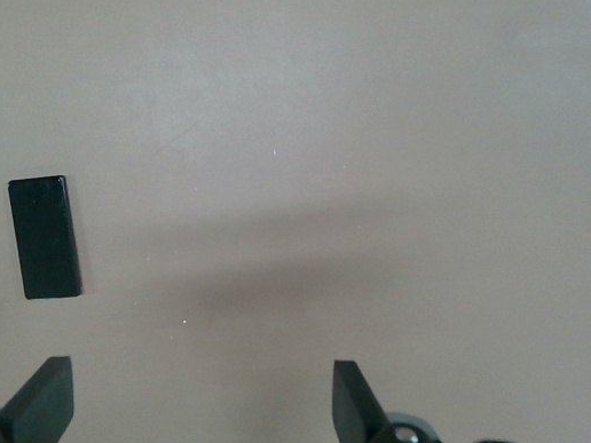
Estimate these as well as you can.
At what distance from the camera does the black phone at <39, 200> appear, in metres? ~0.558 m.
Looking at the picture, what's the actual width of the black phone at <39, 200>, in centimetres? ~7.4 cm.
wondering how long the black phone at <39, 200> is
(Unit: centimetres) ~15.5 cm.
